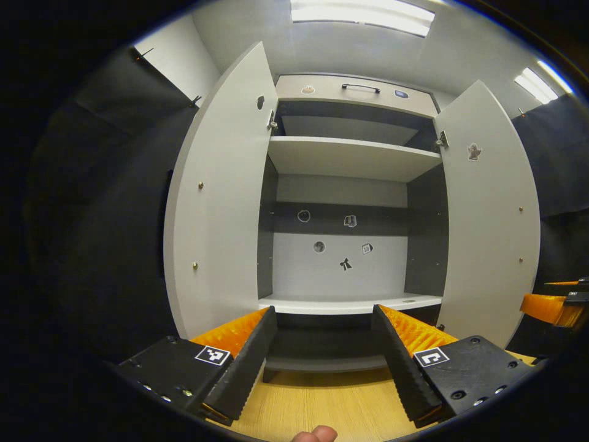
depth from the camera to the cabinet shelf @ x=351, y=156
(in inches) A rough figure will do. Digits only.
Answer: 18
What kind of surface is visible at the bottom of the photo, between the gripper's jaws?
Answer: It is a light, yellowish wood-grain surface.
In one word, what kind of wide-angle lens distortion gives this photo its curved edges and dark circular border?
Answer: Fisheye
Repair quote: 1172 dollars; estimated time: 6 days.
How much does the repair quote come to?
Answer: 1172 dollars
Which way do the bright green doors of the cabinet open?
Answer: The doors are white, not green; they swing outward.
